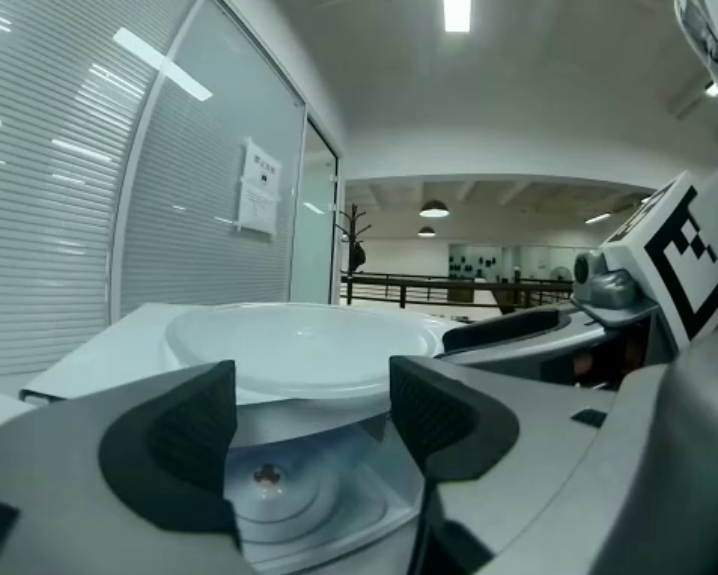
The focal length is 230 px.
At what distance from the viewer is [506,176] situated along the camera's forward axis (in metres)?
2.00

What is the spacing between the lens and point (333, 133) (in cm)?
188.7

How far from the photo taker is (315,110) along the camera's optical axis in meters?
1.50

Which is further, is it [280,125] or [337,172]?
[337,172]

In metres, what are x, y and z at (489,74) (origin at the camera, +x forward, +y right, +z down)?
(1.806, 1.639, -2.303)

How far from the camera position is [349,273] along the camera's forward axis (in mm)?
2224

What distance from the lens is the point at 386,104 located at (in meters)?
2.12

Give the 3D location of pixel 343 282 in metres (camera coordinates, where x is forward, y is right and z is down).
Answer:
(2.385, -0.155, -0.053)

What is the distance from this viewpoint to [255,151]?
3.100 ft

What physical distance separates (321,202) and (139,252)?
5.243 ft

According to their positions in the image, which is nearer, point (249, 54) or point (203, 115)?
point (203, 115)

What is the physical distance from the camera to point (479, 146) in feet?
6.46

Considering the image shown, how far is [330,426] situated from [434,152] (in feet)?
8.39

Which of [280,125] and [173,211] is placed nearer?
[173,211]

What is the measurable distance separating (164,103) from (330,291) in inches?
78.40

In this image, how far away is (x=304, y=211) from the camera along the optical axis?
159.9 cm

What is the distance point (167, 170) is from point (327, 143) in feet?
5.74
